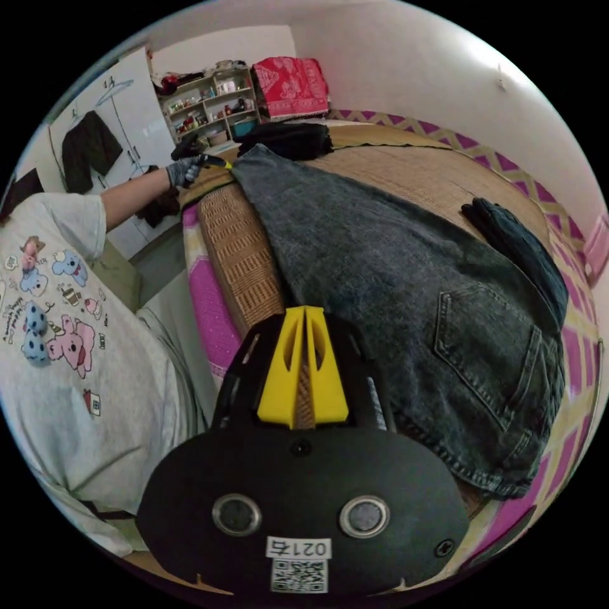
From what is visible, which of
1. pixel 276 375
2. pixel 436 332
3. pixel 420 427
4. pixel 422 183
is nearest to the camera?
pixel 276 375

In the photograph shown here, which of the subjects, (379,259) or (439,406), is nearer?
(439,406)

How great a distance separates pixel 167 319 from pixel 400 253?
0.508 m

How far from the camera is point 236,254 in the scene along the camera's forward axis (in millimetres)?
272

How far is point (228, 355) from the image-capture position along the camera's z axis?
7.59 inches

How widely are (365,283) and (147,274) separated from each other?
92.77 inches

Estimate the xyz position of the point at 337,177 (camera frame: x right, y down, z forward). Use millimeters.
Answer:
(81, -329, 372)

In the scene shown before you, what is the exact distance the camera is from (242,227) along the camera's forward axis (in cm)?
31.0

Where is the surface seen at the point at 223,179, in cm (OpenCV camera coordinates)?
(-28.3, -44.6, 48.1)

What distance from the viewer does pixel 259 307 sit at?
0.215 metres

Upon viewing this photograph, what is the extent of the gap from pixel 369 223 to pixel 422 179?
37.0 centimetres

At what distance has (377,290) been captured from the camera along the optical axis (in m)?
0.196

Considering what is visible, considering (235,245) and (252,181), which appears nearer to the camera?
(235,245)

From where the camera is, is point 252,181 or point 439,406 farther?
point 252,181

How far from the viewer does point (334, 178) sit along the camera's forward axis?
14.62 inches

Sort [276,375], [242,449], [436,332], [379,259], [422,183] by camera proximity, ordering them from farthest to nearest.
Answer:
[422,183] > [379,259] > [436,332] > [276,375] > [242,449]

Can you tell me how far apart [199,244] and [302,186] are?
26.6 centimetres

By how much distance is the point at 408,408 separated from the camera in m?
0.126

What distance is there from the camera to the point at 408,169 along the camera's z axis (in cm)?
42.0

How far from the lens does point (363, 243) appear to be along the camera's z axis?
0.777ft

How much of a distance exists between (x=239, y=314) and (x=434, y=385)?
0.752ft

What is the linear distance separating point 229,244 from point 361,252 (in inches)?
8.73

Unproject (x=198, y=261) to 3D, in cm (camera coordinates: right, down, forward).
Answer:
(-19.6, -8.7, 28.6)
